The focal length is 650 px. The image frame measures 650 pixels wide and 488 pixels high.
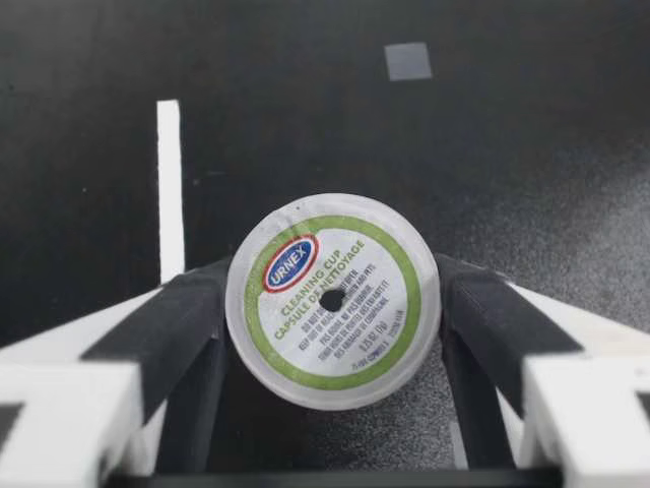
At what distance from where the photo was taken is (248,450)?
0.221 meters

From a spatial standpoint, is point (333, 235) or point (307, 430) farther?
point (307, 430)

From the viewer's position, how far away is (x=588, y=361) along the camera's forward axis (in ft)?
0.223

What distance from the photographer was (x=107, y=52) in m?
0.265

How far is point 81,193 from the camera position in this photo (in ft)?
0.809

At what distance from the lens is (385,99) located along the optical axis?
263mm

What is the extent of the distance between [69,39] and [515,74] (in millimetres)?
185

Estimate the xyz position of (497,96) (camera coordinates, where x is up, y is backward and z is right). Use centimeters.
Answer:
(5.9, -26.5, 6.2)

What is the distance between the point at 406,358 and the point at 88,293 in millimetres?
162

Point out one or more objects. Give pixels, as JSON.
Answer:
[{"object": "capsule", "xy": [334, 301]}]

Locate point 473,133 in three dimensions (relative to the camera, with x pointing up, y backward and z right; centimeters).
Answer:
(4.3, -26.0, 5.1)

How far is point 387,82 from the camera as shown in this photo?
26.5 centimetres

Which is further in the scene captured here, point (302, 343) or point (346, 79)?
point (346, 79)

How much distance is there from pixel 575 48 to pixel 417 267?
20.0cm

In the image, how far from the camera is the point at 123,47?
0.874ft

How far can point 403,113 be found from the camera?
261mm

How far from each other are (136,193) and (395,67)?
0.379ft

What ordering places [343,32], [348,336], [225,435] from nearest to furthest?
[348,336], [225,435], [343,32]
